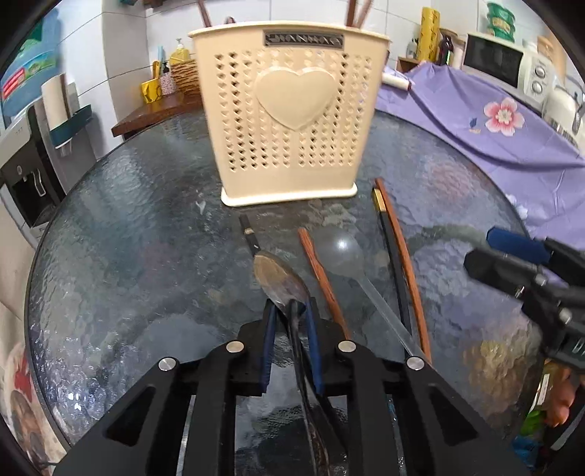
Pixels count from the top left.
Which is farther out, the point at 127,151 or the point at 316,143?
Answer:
the point at 127,151
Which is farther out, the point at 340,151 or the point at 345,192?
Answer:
the point at 345,192
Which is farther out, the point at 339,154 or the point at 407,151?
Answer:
the point at 407,151
